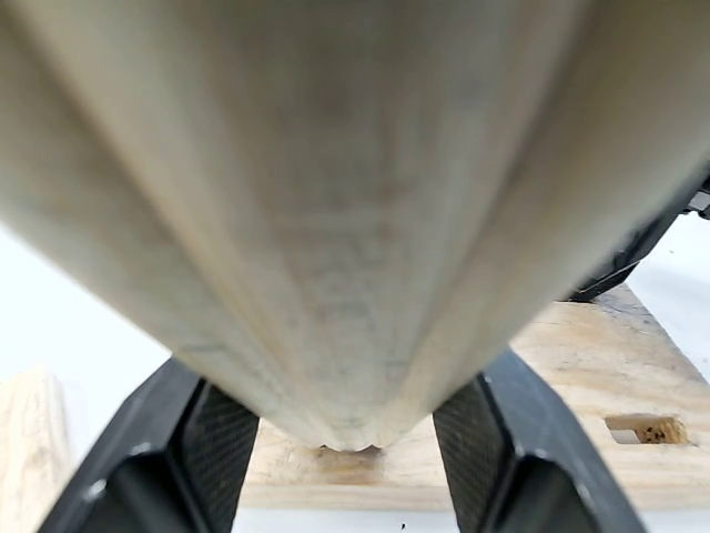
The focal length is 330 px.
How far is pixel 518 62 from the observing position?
0.085ft

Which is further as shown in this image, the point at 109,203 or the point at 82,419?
the point at 82,419

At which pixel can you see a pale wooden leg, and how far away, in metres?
[334,200], 0.034 metres

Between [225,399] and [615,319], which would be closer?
[225,399]

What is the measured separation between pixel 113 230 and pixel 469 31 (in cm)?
3.9

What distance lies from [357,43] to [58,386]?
0.206 metres

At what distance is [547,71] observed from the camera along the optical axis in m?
0.026

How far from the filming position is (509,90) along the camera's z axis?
0.027 meters

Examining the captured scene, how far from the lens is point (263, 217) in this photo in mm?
35

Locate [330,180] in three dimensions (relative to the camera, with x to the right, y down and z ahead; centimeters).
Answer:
(-0.2, -1.0, 3.2)

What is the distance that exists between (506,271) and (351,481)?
9.4 cm

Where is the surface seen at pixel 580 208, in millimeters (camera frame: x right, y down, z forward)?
(24, -8, 35)

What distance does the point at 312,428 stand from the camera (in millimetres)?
79

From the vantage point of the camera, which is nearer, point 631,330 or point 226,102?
point 226,102

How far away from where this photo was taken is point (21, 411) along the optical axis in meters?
0.148

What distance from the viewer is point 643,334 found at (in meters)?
0.186

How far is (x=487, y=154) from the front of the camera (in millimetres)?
31
